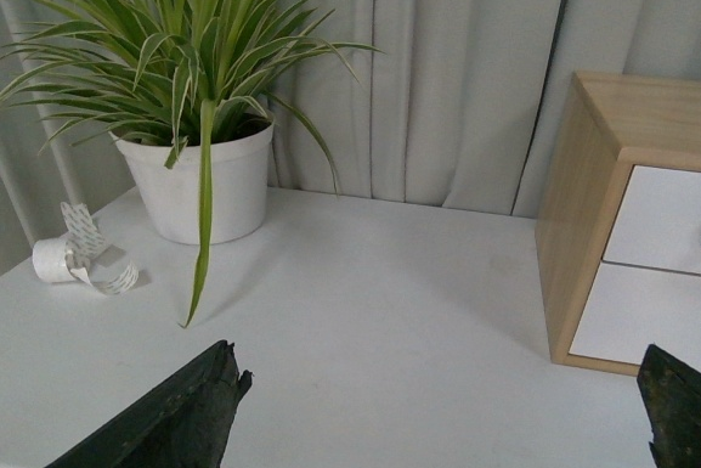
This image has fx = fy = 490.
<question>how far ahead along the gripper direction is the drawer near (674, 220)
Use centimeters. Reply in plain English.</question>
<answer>Approx. 24.5 centimetres.</answer>
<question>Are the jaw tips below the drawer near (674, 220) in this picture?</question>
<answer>Yes.</answer>
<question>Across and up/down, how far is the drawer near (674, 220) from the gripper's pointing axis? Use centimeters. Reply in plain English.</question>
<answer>It's 20.1 centimetres to the right and 7.6 centimetres down in the gripper's frame.</answer>
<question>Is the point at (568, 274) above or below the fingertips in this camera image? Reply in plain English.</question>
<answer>The point at (568, 274) appears above the fingertips in the camera image.</answer>
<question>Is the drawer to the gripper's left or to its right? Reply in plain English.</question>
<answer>For the drawer, it's right.</answer>
